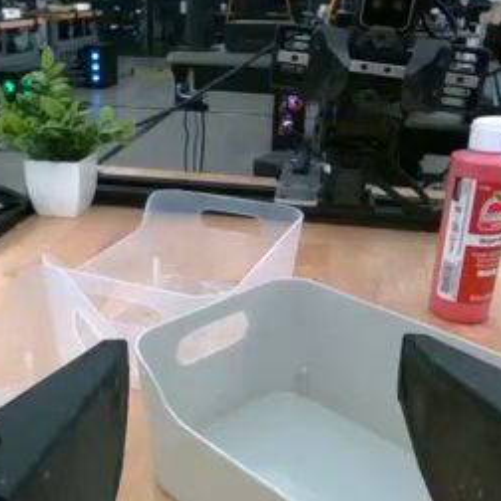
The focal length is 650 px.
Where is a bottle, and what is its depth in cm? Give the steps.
Pixel: (484, 166)
Edges: (459, 320), (491, 118)
Span in pixels = sqrt((491 - 459)**2 + (320 - 118)**2) = 205 px
Physical span ~ 16.2 cm
Depth = focal length * physical span / span in pixels = 650 * 16.2 / 205 = 51.4 cm
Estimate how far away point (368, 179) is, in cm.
76.4
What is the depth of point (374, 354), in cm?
37.3
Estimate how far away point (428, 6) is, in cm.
57.0
